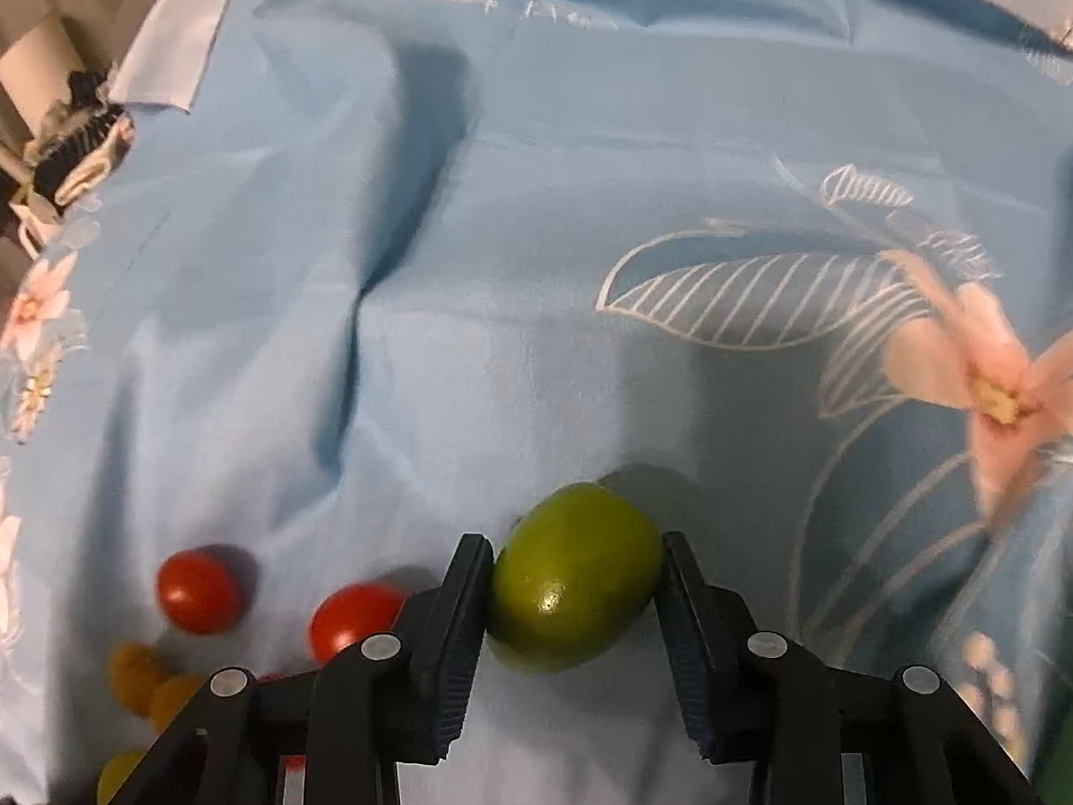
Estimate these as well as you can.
1. What's the glossy green oval fruit located at <574, 578>'s width?
(A) 0.030 m
(B) 0.017 m
(A) 0.030 m
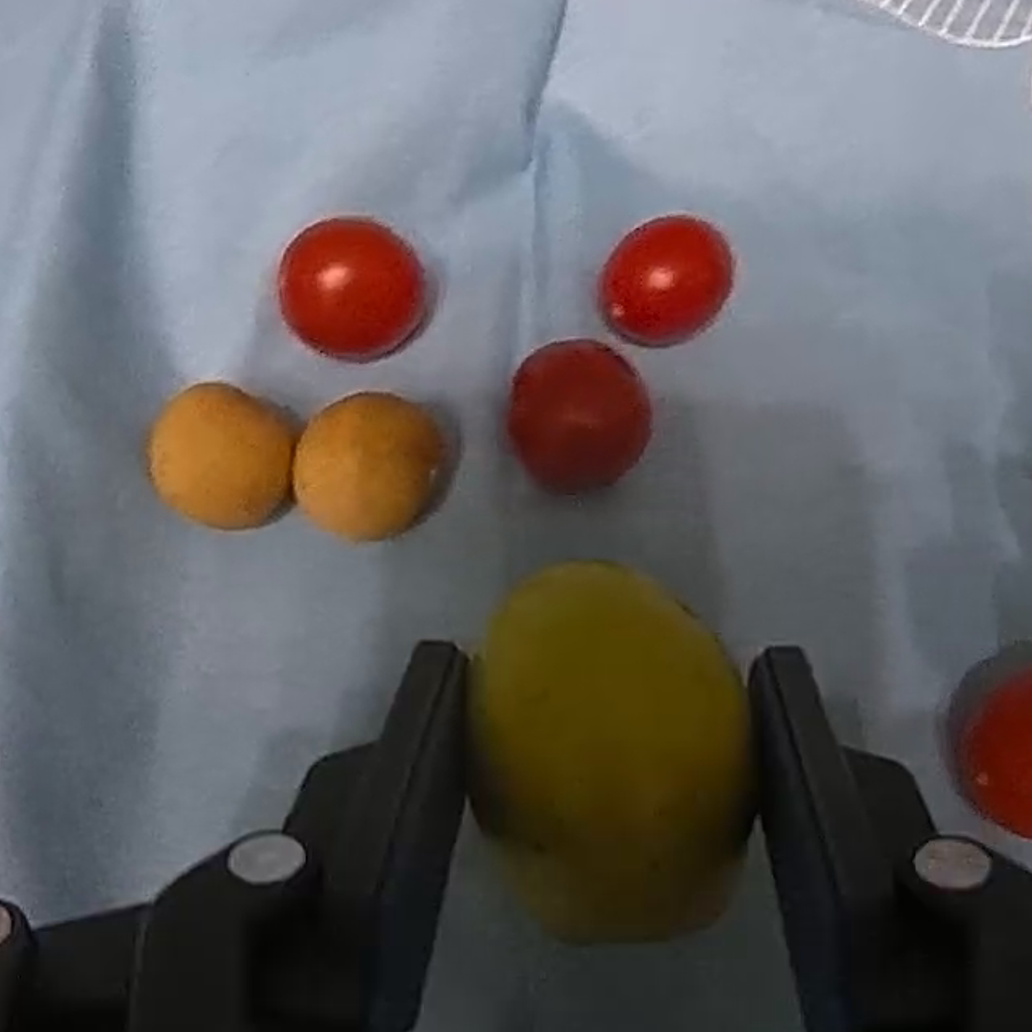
2. What's the yellow-green fruit located at <609, 767>'s width?
(A) 0.018 m
(B) 0.011 m
(C) 0.030 m
(C) 0.030 m
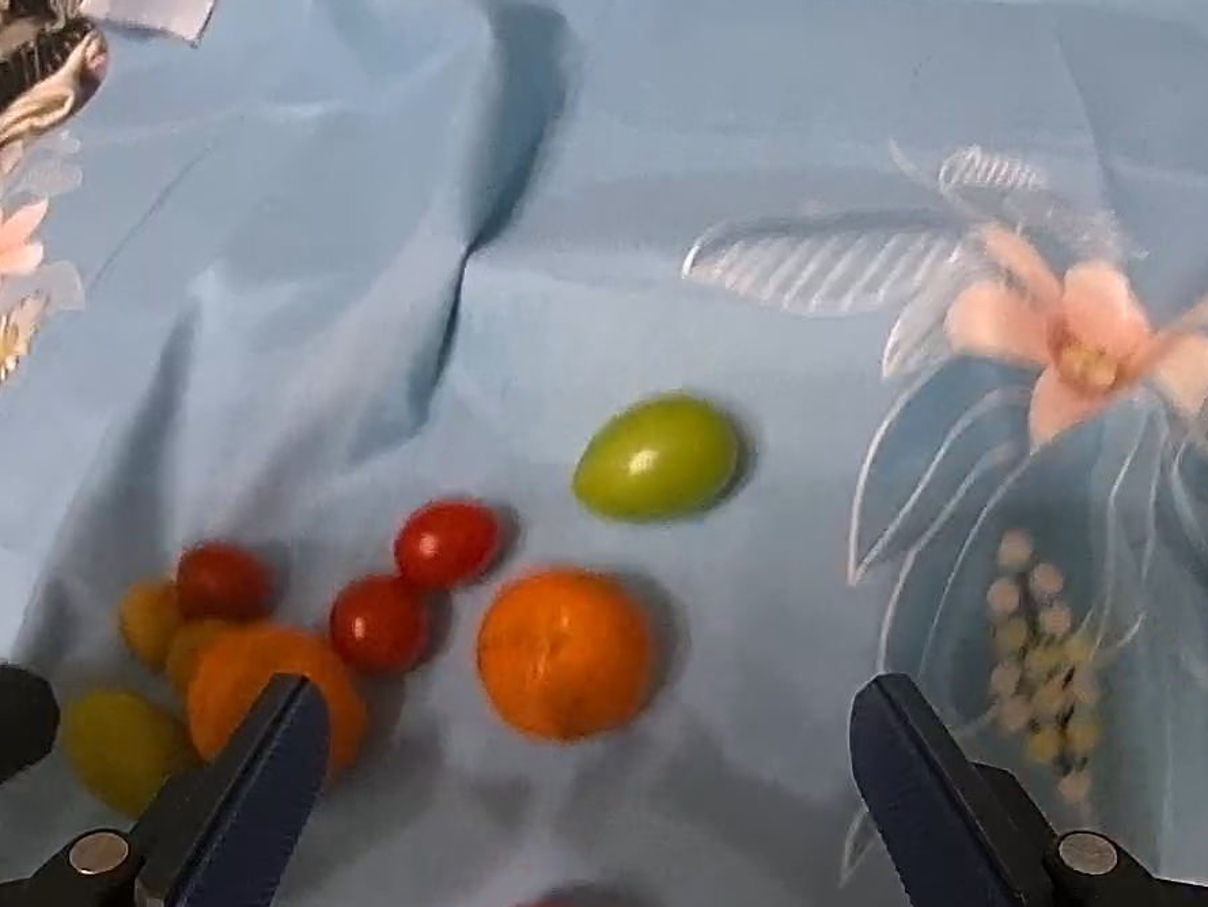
3. What's the smaller orange located at <565, 652>'s width?
(A) 0.074 m
(B) 0.024 m
(C) 0.042 m
(C) 0.042 m
